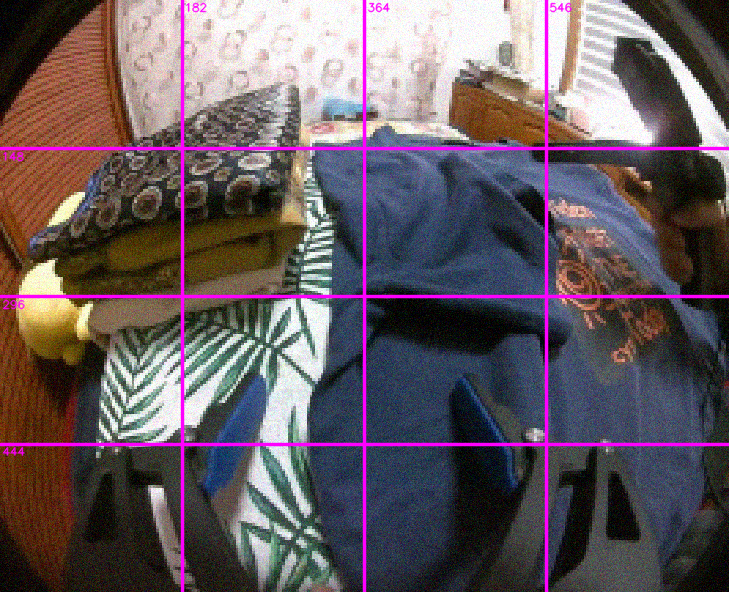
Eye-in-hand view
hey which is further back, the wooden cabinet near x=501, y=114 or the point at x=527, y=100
I'd go with the wooden cabinet near x=501, y=114.
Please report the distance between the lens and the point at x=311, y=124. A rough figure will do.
Approximately 45 inches.
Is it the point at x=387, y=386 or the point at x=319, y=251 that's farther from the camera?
It would be the point at x=319, y=251.
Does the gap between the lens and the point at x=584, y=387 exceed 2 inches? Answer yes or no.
yes
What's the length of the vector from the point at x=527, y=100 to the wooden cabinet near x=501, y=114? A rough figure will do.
I'd say 9 inches.
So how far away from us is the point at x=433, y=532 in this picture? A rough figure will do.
The depth is 3 inches.
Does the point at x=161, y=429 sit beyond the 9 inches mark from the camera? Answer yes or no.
no
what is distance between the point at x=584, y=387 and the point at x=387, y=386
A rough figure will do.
Close to 4 inches.
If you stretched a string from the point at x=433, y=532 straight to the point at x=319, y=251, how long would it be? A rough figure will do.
6 inches or so.
